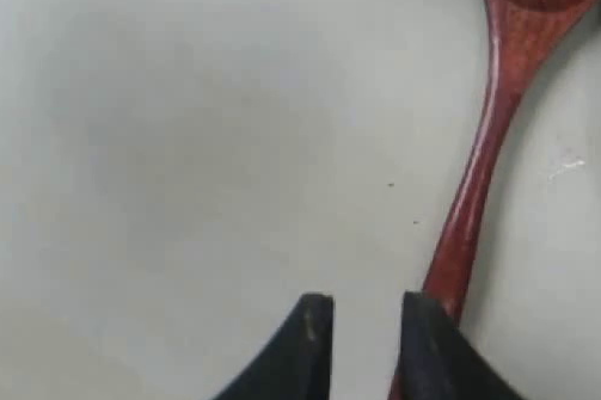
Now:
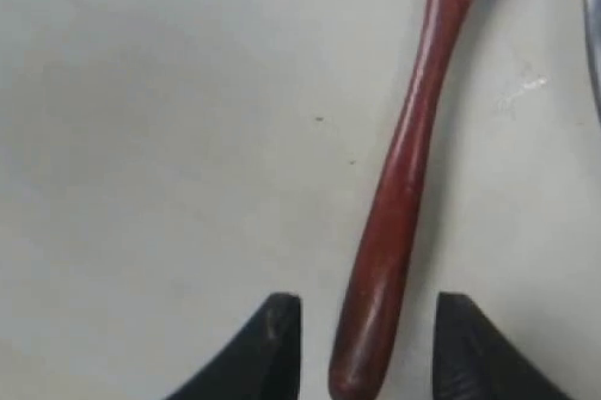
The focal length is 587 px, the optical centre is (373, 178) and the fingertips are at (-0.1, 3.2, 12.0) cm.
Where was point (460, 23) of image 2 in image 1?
[513, 113]
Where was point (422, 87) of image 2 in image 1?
[479, 163]
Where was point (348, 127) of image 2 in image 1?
[413, 193]
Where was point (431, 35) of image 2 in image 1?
[488, 121]
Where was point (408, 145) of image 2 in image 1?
[465, 210]
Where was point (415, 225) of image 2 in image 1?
[468, 278]
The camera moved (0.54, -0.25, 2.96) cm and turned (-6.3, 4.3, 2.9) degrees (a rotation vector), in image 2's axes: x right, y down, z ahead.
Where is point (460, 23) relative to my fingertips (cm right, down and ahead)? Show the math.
Match in image 1: (513, 113)
Lens distortion: small
Without the rotation = (513, 113) rotated by (6.3, -4.3, -2.9) degrees = (464, 42)
Parallax in y = 42 - 23 = 19 px
Pixels from centre = 42 - 178 = -136 px
Depth = (focal length · move down - pixels from centre · move ahead) / parallax = (587 · (-0.25) - (-136) · 2.96) / 19 = (-146.75 - (-402.56)) / 19 = 255.81 / 19 = 13.5 cm
Right of the camera = (x - centre x) · depth / focal length = (460 - 373) · 13.5 / 587 = 2.0 cm
Down from the camera = (y - centre y) · depth / focal length = (23 - 178) · 13.5 / 587 = -3.6 cm
Offset = (right, down, depth) - fingertips = (2.0, -3.6, 13.5) - (-0.1, 3.2, 12.0) = (2.1, -6.8, 1.5) cm
Between the fingers? no
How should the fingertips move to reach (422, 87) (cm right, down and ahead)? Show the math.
Match in image 1: (479, 163)
Lens distortion: small
Without the rotation = (479, 163) rotated by (6.3, -4.3, -2.9) degrees = (432, 94)
Parallax in x = 432 - 422 = 10 px
Pixels from centre = 432 - 373 = 59 px
Depth = (focal length · move right - pixels from centre · move ahead) / parallax = (587 · 0.54 - 59 · 2.96) / 10 = (316.98 - 174.64) / 10 = 142.34 / 10 = 14.2 cm
Right of the camera = (x - centre x) · depth / focal length = (422 - 373) · 14.2 / 587 = 1.2 cm
Down from the camera = (y - centre y) · depth / focal length = (87 - 178) · 14.2 / 587 = -2.2 cm
Offset = (right, down, depth) - fingertips = (1.2, -2.2, 14.2) - (-0.1, 3.2, 12.0) = (1.3, -5.4, 2.2) cm
Between the fingers? no
